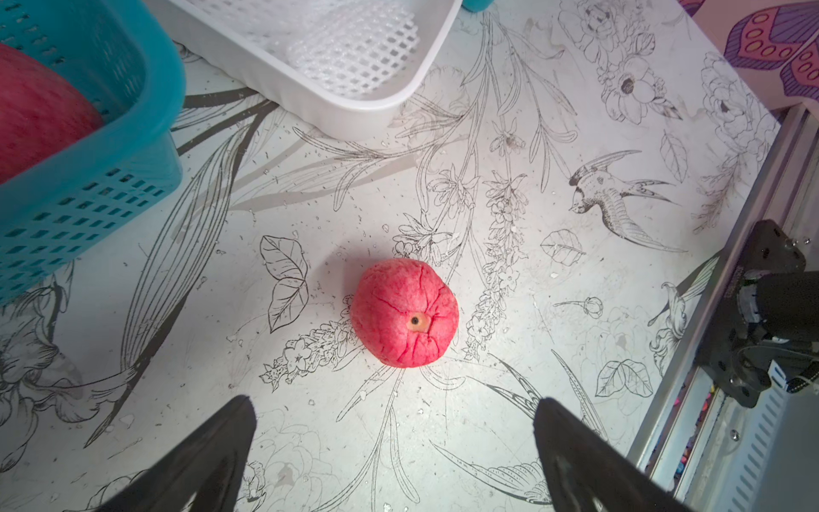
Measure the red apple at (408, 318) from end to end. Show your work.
Real size ≈ 6.7 cm
Endpoints: (367, 269), (440, 356)
Size in pixels = √((440 - 367)² + (356 - 269)²) = 114 px
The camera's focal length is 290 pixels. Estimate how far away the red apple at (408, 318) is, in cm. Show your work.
Distance = focal length × real size / size in pixels = 290 × 6.7 / 114 = 17.0 cm
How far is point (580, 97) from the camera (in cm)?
30.8
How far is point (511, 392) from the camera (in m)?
0.239
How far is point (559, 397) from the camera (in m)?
0.249
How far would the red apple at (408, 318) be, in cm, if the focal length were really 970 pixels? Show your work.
Distance = focal length × real size / size in pixels = 970 × 6.7 / 114 = 57.0 cm
